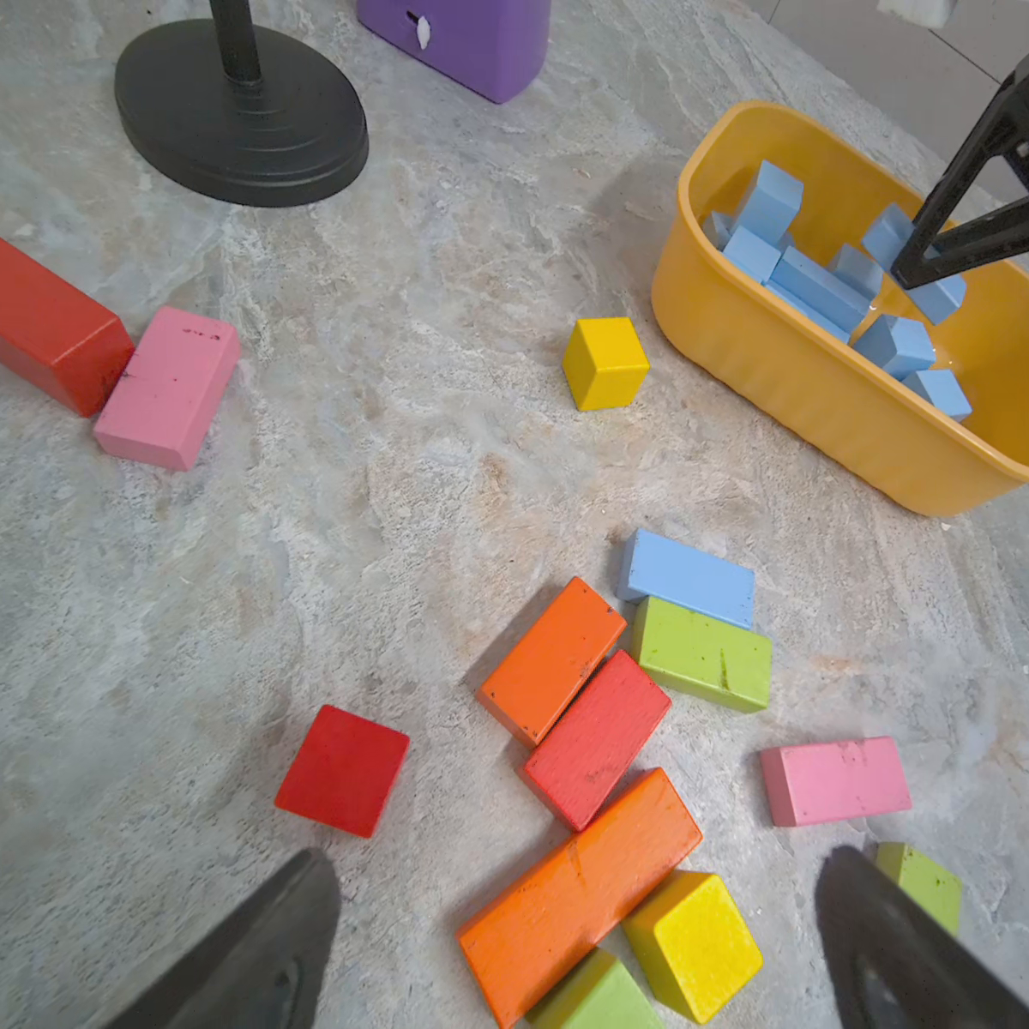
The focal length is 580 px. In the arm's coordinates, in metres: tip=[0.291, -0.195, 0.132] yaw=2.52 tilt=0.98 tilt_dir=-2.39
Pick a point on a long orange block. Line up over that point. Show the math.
Long orange block: pixel (568, 902)
Where the gripper would land: (489, 860)
Error right in the image ≈ 0.025 m
Error up in the image ≈ -0.011 m
Image right, in the arm's axes = (cos(yaw), sin(yaw)) = (cos(2.52), sin(2.52)) = (-0.813, 0.582)
Image up, in the arm's axes = (-sin(yaw), cos(yaw)) = (-0.582, -0.813)
Move = error right × image right + error up × image up = 0.025 × (-0.813, 0.582) + (-0.011) × (-0.582, -0.813) = (-0.014, 0.023) m
New position = tip + move = (0.291, -0.195) + (-0.014, 0.023) = (0.277, -0.172) m
Distance to move = √((-0.014)² + 0.023²) = 0.027 m
Lined up to begin with (within 0.02 m)? 0.027 ≥ 0.02, so no
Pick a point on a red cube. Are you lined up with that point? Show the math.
Red cube: pixel (345, 769)
Where the gripper would land: (489, 860)
Error right in the image ≈ -0.047 m
Error up in the image ≈ 0.023 m
Image right, in the arm's axes = (cos(yaw), sin(yaw)) = (cos(2.52), sin(2.52)) = (-0.813, 0.582)
Image up, in the arm's axes = (-sin(yaw), cos(yaw)) = (-0.582, -0.813)
Move = error right × image right + error up × image up = -0.047 × (-0.813, 0.582) + 0.023 × (-0.582, -0.813) = (0.025, -0.046) m
New position = tip + move = (0.291, -0.195) + (0.025, -0.046) = (0.316, -0.241) m
Distance to move = √(0.025² + (-0.046)²) = 0.052 m
Lined up (within 0.02 m)? 0.052 ≥ 0.02, so no
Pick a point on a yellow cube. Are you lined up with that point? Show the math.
Yellow cube: pixel (688, 934)
Where the gripper would land: (489, 860)
Error right in the image ≈ 0.060 m
Error up in the image ≈ -0.019 m
Image right, in the arm's axes = (cos(yaw), sin(yaw)) = (cos(2.52), sin(2.52)) = (-0.813, 0.582)
Image up, in the arm's axes = (-sin(yaw), cos(yaw)) = (-0.582, -0.813)
Move = error right × image right + error up × image up = 0.060 × (-0.813, 0.582) + (-0.019) × (-0.582, -0.813) = (-0.038, 0.050) m
New position = tip + move = (0.291, -0.195) + (-0.038, 0.050) = (0.253, -0.145) m
Distance to move = √((-0.038)² + 0.050²) = 0.063 m
Lined up (within 0.02 m)? 0.063 ≥ 0.02, so no
